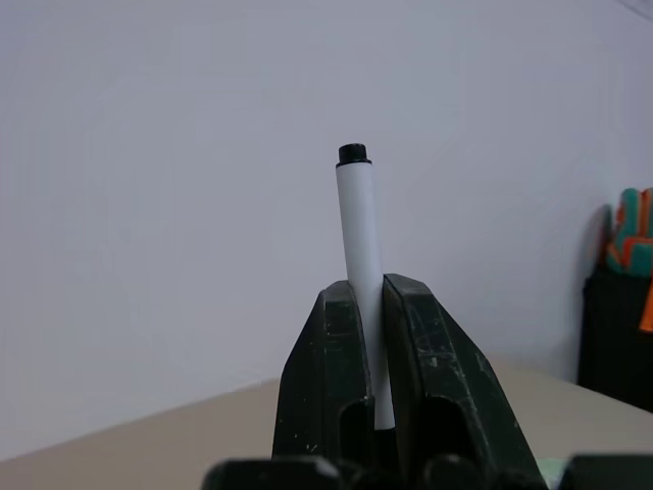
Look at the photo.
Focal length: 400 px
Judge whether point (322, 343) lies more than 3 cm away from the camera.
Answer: Yes
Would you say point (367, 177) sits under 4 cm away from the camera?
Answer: No
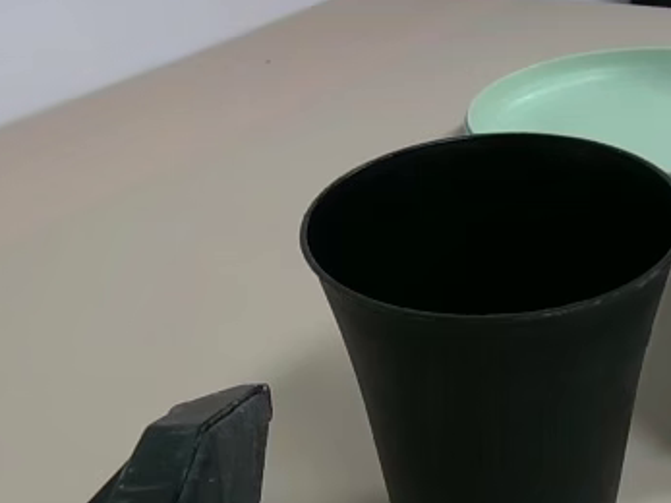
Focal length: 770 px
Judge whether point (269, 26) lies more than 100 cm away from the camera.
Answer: No
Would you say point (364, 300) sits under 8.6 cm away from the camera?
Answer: No
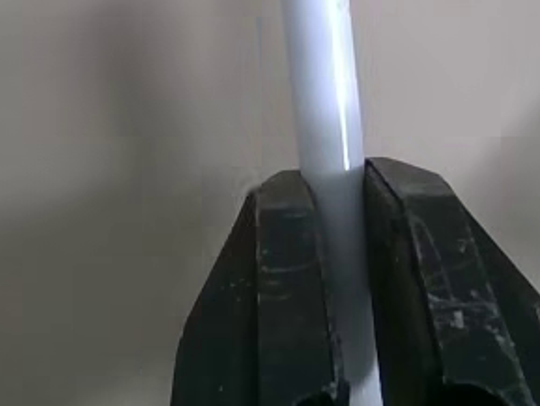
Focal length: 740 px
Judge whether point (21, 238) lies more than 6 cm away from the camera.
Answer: Yes
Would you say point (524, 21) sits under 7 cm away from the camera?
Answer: No
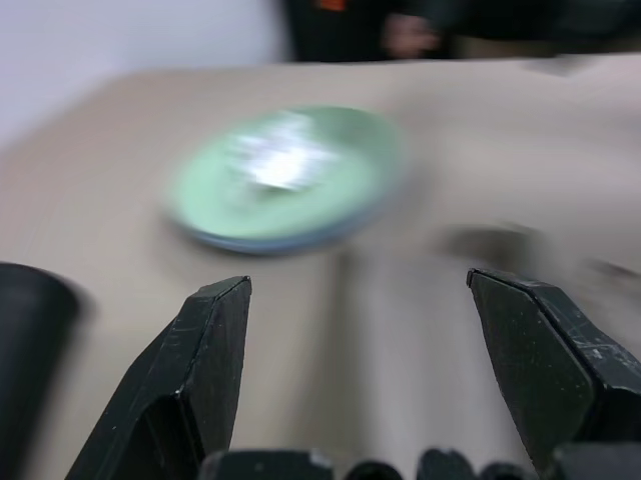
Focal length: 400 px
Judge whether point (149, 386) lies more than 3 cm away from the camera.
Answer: Yes
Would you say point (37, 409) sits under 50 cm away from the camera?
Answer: Yes
